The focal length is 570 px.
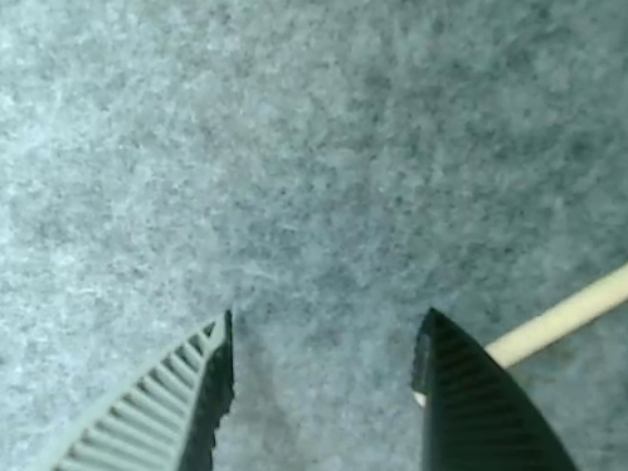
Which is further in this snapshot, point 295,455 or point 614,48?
point 295,455

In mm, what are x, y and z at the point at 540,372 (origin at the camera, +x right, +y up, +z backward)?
(49, -30, -128)

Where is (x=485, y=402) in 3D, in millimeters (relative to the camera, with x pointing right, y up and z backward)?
(28, -27, -95)

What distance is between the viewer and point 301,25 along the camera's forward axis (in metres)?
0.111

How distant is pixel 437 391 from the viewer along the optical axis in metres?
0.097

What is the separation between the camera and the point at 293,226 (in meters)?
0.121

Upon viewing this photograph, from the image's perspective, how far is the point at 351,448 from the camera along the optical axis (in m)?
0.133

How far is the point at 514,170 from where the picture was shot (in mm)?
118

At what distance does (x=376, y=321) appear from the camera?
0.126 metres

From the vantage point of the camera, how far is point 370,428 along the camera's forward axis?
0.132 metres

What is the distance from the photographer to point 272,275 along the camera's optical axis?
0.123m

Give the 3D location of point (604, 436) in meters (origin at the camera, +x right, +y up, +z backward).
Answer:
(0.065, -0.045, -0.132)

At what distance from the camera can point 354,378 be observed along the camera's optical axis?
0.129 metres

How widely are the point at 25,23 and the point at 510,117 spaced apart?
9.9 centimetres

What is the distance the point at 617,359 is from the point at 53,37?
136 mm

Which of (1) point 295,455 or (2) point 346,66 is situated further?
(1) point 295,455

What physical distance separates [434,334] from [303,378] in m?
0.033

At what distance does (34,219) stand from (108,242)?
0.017 meters

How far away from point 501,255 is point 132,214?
3.10 inches

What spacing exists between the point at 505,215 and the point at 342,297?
38mm
